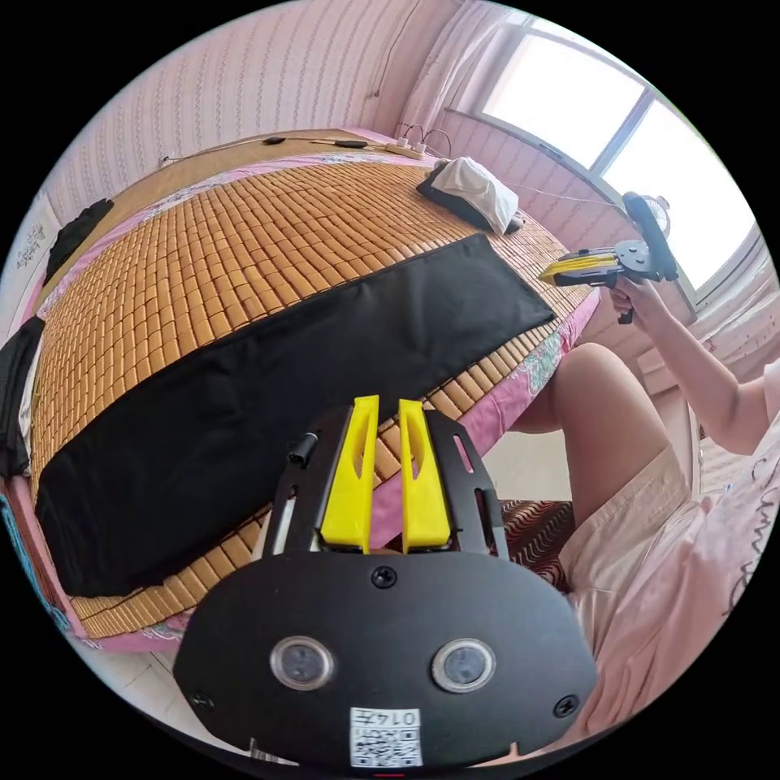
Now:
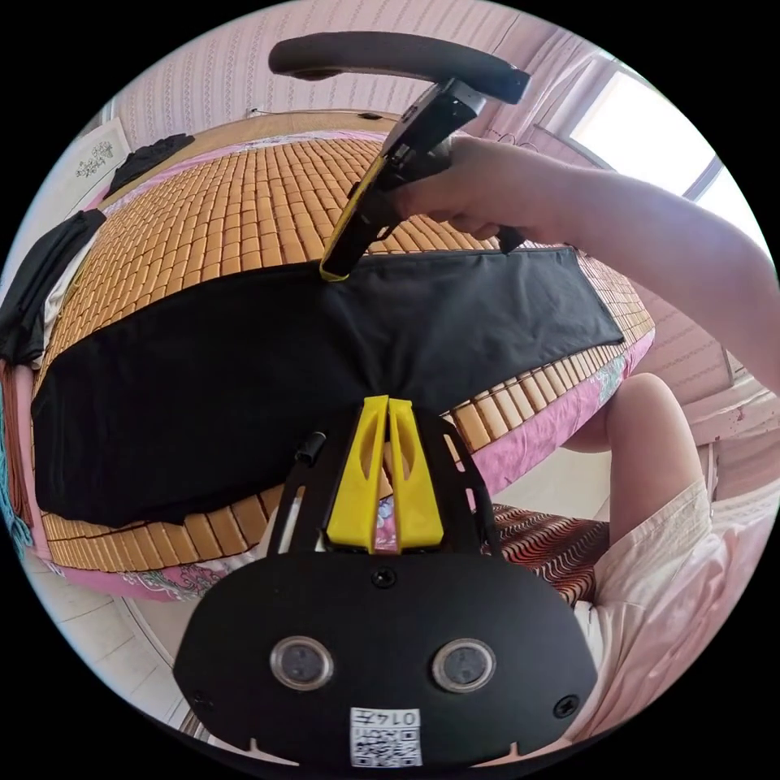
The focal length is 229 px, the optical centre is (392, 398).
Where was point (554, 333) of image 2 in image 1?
[455, 342]
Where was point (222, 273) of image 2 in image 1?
[140, 381]
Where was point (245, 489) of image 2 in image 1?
[198, 558]
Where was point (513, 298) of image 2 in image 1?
[403, 321]
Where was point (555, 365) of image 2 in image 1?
[458, 378]
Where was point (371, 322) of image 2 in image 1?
[254, 402]
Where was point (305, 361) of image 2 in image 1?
[210, 453]
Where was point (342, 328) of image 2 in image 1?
[232, 415]
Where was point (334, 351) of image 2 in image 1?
[229, 438]
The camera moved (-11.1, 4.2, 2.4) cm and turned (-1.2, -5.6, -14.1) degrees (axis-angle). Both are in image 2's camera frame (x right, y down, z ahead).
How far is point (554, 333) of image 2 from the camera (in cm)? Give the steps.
In image 1: (455, 342)
Lens distortion: too large to triangulate
Estimated depth ≈ 30.9 cm
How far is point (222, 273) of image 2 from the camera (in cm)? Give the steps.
In image 1: (140, 381)
Lens distortion: too large to triangulate
Estimated depth ≈ 21.2 cm
